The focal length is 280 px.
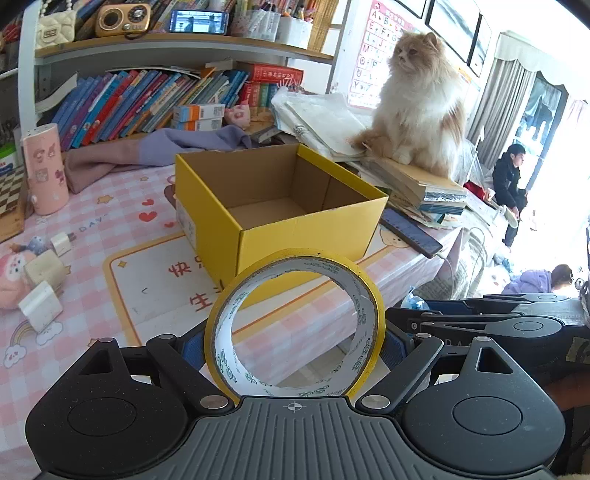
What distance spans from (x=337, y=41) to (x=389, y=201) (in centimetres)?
61.0

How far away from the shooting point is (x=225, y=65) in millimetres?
706

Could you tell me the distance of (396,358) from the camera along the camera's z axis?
0.105m

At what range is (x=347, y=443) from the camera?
46mm

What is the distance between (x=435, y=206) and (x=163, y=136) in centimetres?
67.0

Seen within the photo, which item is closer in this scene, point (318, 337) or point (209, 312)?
point (209, 312)

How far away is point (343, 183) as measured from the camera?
431mm

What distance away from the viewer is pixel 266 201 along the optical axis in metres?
0.523

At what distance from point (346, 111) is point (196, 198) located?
72.5 cm

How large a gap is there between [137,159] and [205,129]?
9.71 inches

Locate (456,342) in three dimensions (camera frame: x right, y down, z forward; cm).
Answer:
(8.4, 4.6, 12.2)

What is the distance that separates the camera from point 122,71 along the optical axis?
1.572 ft

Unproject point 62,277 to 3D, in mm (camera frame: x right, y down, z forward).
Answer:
(-297, 28, 256)

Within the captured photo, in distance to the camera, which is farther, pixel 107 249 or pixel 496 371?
pixel 107 249

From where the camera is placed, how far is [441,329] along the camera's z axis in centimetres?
13.4

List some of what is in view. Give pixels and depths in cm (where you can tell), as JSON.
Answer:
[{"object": "cat", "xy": [416, 107], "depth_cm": 48.0}, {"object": "pink plush toy", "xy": [11, 280]}]

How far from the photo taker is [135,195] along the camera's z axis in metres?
0.462
